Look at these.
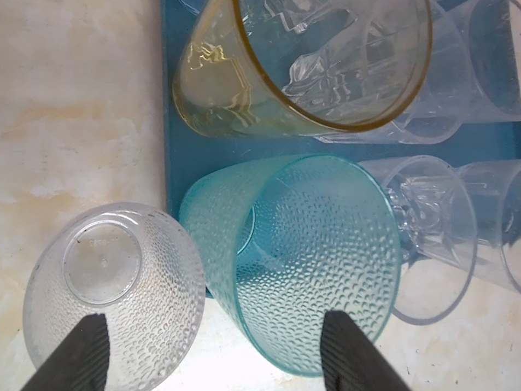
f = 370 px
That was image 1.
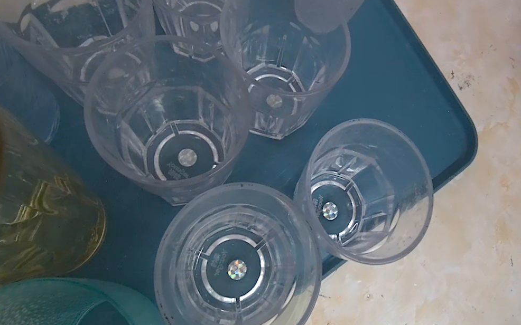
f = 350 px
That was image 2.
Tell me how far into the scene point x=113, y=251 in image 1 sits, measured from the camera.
21.8 cm.
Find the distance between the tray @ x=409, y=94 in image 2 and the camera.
33.5 cm.
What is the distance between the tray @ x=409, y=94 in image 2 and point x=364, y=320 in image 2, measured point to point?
20.6 cm.
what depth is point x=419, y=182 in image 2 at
21.6 cm.
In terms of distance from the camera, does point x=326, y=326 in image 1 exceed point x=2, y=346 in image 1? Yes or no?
No.
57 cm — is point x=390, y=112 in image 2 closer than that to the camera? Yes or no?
Yes.
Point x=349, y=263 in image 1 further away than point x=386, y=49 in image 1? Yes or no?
Yes.
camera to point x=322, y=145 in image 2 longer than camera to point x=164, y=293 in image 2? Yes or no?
Yes.
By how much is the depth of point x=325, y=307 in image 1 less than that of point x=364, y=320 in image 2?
8.3 cm.
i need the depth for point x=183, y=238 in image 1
16.6 cm.
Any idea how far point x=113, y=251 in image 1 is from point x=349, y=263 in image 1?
13.3 cm.
